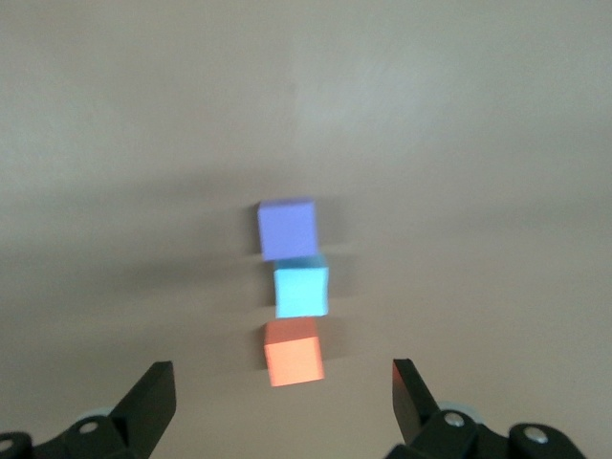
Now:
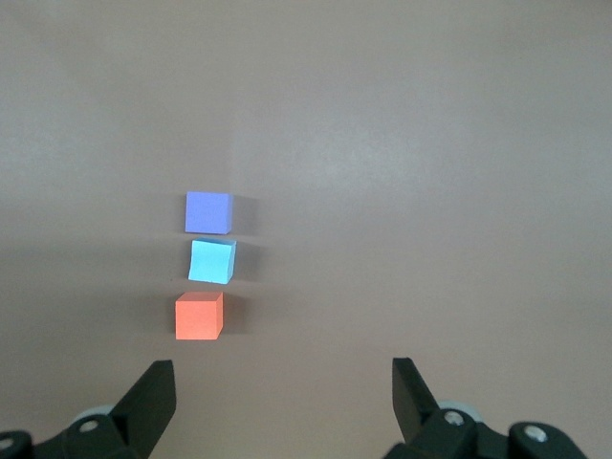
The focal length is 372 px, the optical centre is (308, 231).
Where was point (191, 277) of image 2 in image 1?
[281, 314]
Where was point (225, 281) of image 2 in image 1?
[321, 313]
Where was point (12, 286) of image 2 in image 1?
[60, 348]
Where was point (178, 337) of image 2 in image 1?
[275, 383]
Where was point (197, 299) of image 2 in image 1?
[290, 339]
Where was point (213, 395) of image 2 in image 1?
[316, 427]
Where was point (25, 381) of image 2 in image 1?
hidden
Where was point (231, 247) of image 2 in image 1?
[323, 272]
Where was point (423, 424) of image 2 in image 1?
on the gripper
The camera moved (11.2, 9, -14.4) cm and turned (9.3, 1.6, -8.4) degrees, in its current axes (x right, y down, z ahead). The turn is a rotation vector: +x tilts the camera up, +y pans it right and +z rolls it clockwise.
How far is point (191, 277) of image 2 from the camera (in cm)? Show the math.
In image 1: (281, 314)
Lens distortion: small
Corrected for the turn = (281, 314) rotated by (-9.3, -1.6, 8.4) degrees = (252, 374)
Shift in y = 374 - 277 = 97 px
Pixels from centre = 374 - 231 = 143 px
Depth = (focal length · move down - pixels from centre · move ahead) / shift = (372 · 9 - 143 · (-14.4)) / 97 = (3348 - (-2059.2)) / 97 = 5407.2 / 97 = 55.7 cm
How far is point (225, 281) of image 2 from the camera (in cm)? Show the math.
In image 1: (321, 313)
Lens distortion: small
Corrected for the turn = (321, 313) rotated by (-9.3, -1.6, 8.4) degrees = (294, 379)
Shift in y = 379 - 281 = 98 px
Pixels from centre = 379 - 231 = 148 px
Depth = (focal length · move down - pixels from centre · move ahead) / shift = (372 · 9 - 148 · (-14.4)) / 98 = (3348 - (-2131.2)) / 98 = 5479.2 / 98 = 55.9 cm
